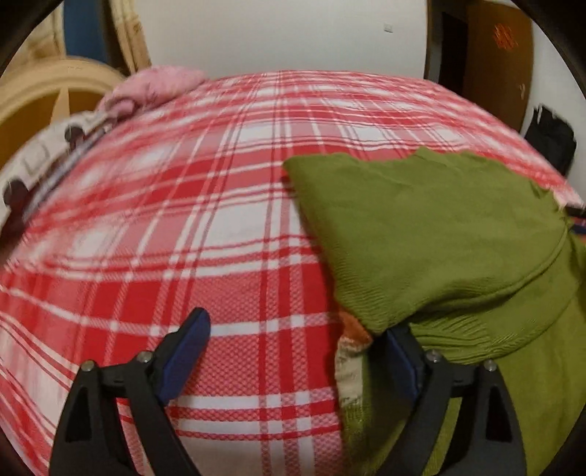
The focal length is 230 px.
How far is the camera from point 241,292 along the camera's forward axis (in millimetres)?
130

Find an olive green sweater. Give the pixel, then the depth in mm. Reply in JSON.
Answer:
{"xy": [432, 234], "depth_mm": 130}

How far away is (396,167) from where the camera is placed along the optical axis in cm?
20.6

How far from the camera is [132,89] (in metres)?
0.54

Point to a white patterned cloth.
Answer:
[48,157]

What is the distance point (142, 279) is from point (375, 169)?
0.741ft

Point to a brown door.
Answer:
(491,55)

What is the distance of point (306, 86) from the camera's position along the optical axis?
19.50 inches

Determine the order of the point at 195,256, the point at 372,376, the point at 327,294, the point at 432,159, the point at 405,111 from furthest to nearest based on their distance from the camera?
the point at 405,111 > the point at 432,159 > the point at 195,256 > the point at 327,294 > the point at 372,376

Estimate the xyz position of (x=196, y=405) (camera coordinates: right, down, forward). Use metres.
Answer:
(-0.046, 0.079, 0.088)

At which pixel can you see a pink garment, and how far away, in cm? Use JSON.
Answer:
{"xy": [154, 85], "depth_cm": 57.4}

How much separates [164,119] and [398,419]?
63.0 cm

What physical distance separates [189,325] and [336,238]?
0.09 m

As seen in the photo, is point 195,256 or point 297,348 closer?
point 297,348

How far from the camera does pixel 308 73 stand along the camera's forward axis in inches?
28.42

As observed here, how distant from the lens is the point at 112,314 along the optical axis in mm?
121

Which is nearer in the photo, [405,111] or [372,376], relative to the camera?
[372,376]

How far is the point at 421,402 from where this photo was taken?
47mm

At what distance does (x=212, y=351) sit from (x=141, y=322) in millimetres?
56

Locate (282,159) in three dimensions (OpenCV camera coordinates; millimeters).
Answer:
(-5, -97, 227)

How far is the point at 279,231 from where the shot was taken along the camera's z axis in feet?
0.52

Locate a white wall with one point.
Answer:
(278, 33)
